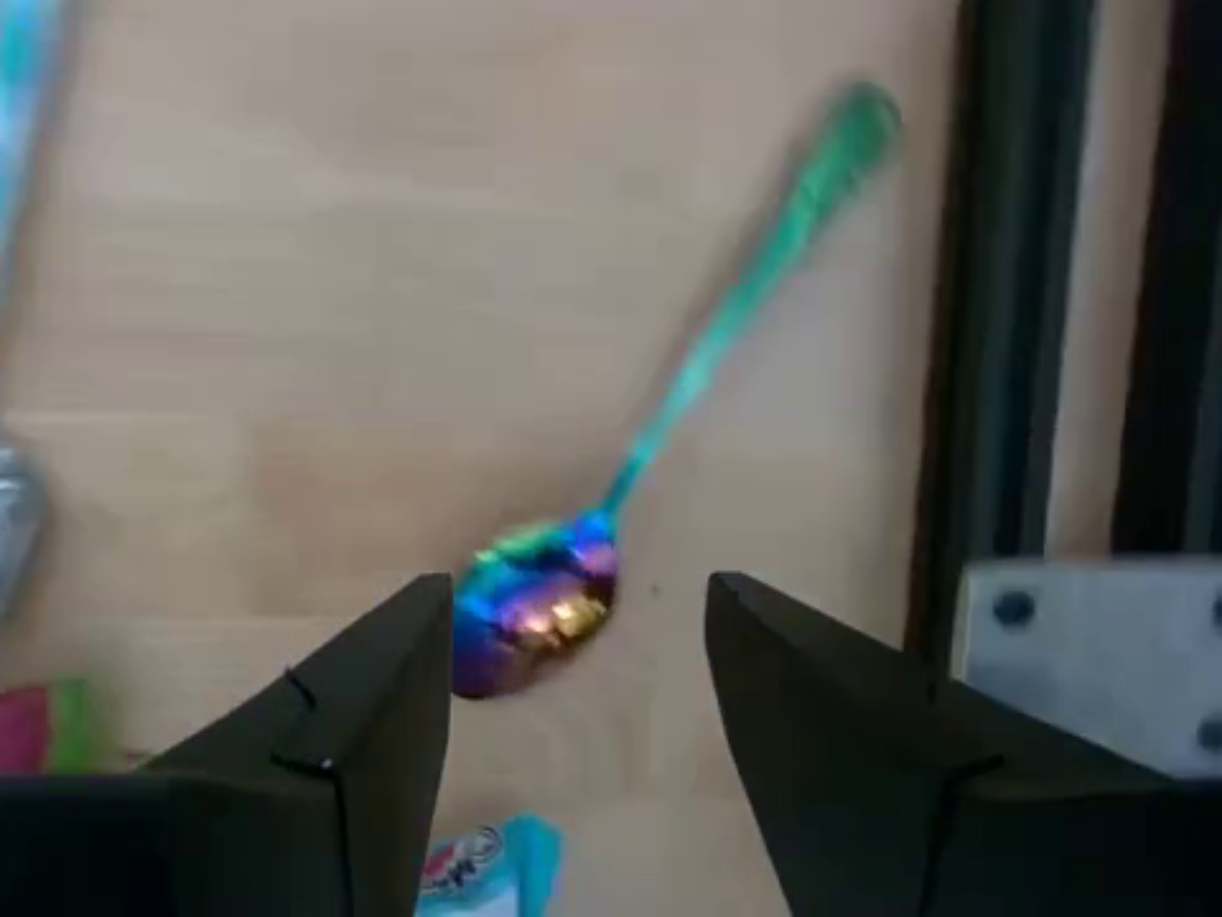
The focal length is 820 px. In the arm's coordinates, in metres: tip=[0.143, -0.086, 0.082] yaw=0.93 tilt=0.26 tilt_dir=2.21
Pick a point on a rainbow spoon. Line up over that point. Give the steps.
Rainbow spoon: pixel (556, 592)
Going straight down, the gripper lands at: (514, 498)
Gap right in the image ≈ 0.010 m
Gap up in the image ≈ -0.022 m
Image right, in the arm's axes = (cos(yaw), sin(yaw)) = (cos(0.93), sin(0.93)) = (0.598, 0.802)
Image up, in the arm's axes = (-sin(yaw), cos(yaw)) = (-0.802, 0.598)
Move = gap right * image right + gap up * image up = 0.010 * (0.598, 0.802) + (-0.022) * (-0.802, 0.598) = (0.024, -0.005) m
Target = tip + move = (0.143, -0.086) + (0.024, -0.005) = (0.167, -0.091) m
Distance to move = sqrt(0.024^2 + (-0.005)^2) = 0.025 m
Lined up before moving (within 0.02 m)? 0.025 >= 0.02, so no
